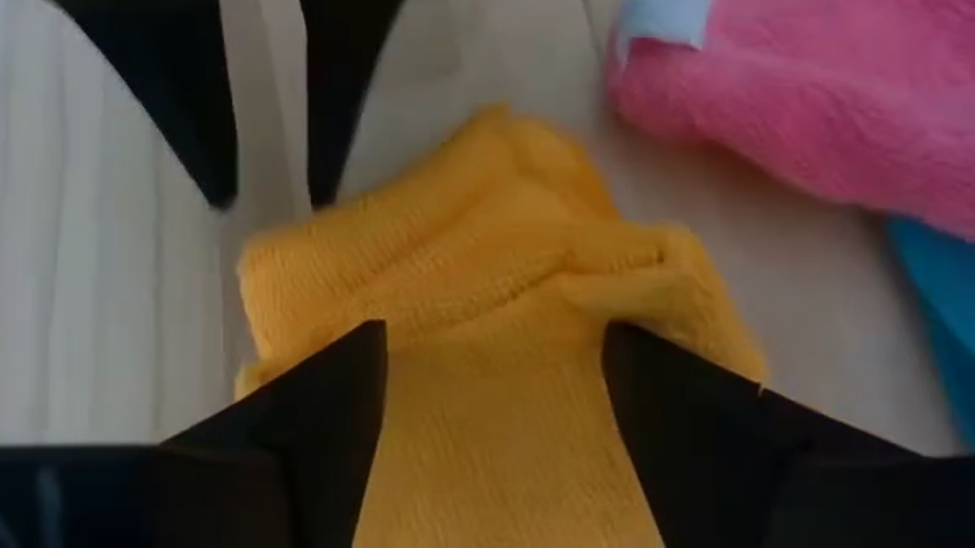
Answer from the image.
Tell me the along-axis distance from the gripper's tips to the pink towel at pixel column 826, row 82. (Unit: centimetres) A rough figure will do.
4 cm from the fingertips.
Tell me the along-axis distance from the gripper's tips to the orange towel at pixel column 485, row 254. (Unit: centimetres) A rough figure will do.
2 cm from the fingertips.
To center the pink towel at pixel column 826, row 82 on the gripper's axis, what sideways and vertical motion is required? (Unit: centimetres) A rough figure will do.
Aligning the claw with the pink towel at pixel column 826, row 82 in the tool frame takes 8 cm to the right and 5 cm up.
